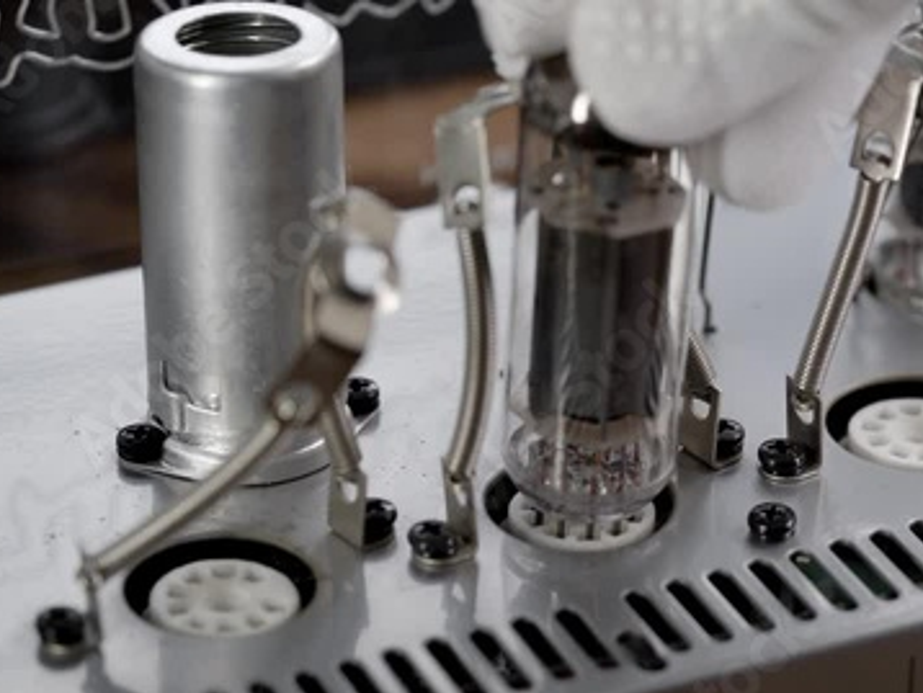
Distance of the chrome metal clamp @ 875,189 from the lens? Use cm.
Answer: Somewhere near 53.3 cm.
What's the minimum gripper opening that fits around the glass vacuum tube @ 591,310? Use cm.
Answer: Approximately 2.2 cm.
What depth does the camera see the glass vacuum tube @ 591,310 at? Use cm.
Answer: Approximately 50.7 cm.
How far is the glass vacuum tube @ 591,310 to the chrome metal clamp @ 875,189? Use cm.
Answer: 4.9 cm or so.
